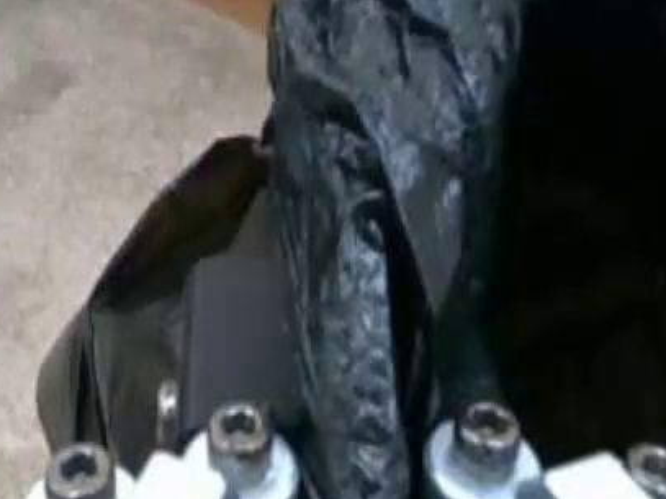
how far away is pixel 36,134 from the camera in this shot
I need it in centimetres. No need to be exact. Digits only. 72
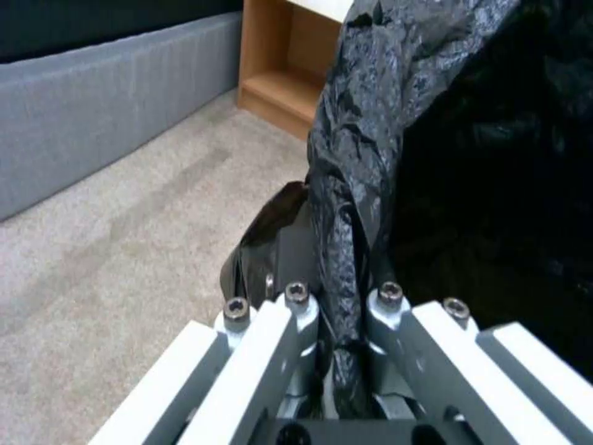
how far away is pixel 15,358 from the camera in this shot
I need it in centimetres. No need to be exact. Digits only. 40
